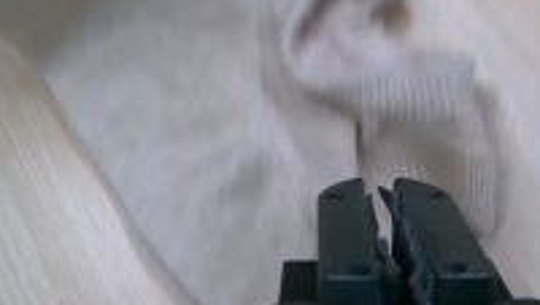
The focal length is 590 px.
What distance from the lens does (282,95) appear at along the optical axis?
11.6 cm

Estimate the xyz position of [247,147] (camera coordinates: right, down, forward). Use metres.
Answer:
(-0.005, -0.001, 0.130)

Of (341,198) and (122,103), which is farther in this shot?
(122,103)

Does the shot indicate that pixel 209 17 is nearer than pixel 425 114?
No

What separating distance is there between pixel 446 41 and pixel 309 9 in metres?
0.036

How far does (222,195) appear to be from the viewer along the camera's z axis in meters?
0.132

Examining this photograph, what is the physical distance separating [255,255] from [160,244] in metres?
0.022

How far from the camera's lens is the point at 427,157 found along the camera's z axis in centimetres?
10.6

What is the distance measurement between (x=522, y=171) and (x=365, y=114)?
0.140 ft

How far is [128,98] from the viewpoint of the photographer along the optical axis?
145 mm

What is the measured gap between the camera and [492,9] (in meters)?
0.139

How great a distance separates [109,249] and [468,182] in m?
0.079

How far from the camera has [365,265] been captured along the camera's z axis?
6.7cm

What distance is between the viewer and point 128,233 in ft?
0.439

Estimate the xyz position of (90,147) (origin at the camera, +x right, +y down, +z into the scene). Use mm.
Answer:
(-41, -1, 142)

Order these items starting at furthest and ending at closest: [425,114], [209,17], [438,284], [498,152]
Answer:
1. [209,17]
2. [498,152]
3. [425,114]
4. [438,284]

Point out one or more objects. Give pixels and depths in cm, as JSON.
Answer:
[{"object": "sock", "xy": [298, 66], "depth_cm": 11.5}]

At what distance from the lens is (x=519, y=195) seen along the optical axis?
4.86 inches
